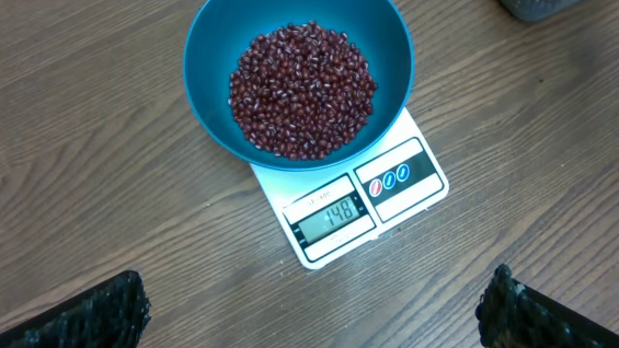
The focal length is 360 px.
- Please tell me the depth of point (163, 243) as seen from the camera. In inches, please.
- Maybe 13.2 in.
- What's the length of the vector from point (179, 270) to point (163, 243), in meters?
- 0.029 m or so.
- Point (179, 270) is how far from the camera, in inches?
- I'd say 13.0 in.
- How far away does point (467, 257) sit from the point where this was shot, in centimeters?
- Looks like 32.5 cm.
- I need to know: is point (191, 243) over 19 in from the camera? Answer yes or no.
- no
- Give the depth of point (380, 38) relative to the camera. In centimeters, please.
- Around 29.4 cm.
